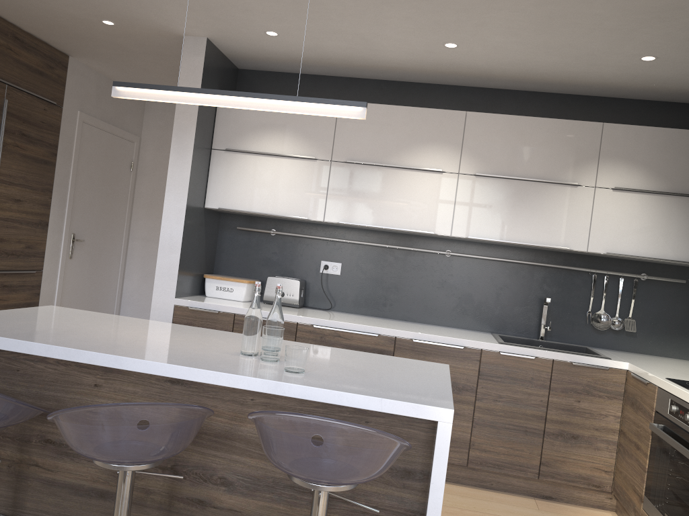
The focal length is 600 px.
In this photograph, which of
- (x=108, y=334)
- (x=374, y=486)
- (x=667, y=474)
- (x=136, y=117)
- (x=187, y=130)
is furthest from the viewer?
(x=136, y=117)

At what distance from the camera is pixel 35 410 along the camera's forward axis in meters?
1.87

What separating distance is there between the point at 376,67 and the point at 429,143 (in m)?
0.63

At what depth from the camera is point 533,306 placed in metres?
3.98

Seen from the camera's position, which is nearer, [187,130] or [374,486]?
[374,486]

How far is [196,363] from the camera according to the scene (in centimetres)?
190

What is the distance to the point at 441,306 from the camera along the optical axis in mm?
4079

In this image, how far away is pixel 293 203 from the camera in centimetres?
392

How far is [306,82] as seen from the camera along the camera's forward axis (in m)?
4.25

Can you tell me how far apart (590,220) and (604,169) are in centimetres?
32

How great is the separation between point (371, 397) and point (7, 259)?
11.3ft

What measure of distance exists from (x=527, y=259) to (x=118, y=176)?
3.65 m

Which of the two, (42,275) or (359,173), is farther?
(42,275)

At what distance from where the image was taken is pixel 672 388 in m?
2.70

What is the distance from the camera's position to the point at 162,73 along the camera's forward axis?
472cm

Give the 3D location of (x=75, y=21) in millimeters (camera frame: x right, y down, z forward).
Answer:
(-1685, -1487, 3740)

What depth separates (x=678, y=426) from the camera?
2604 millimetres

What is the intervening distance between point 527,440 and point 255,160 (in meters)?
2.42

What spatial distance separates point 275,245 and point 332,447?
2.84 m

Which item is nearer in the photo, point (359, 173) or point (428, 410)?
point (428, 410)

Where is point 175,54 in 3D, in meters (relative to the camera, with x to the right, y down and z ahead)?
(-1.18, -1.43, 4.18)

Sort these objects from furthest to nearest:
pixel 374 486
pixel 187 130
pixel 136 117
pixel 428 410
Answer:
pixel 136 117
pixel 187 130
pixel 374 486
pixel 428 410

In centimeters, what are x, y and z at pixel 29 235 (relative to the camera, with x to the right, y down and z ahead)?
(-229, -16, 434)
